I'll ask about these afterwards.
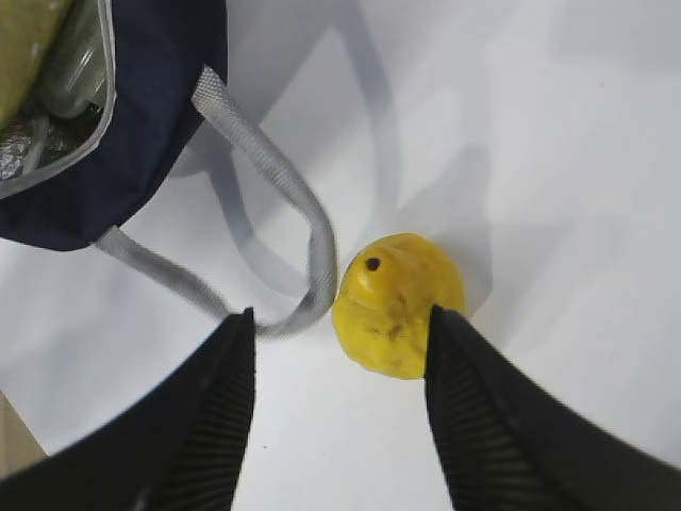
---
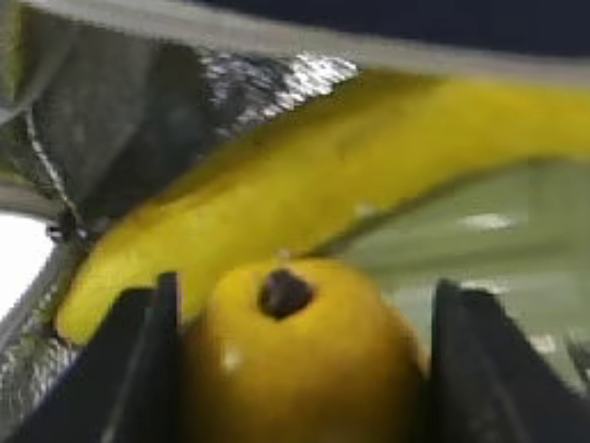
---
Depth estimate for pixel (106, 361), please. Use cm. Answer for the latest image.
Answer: 9.9 cm.
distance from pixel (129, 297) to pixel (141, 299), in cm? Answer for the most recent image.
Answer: 0.2 cm.
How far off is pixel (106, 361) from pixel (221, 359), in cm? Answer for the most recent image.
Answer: 1.4 cm.
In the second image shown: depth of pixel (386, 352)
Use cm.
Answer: 11.3 cm.
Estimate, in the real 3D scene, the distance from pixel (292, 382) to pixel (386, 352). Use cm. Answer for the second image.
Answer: 1.1 cm.
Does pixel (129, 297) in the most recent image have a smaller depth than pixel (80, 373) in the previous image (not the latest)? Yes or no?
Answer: Yes.
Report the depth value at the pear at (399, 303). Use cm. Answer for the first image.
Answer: 24.3 cm.
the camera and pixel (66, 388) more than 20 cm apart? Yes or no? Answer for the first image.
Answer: Yes.
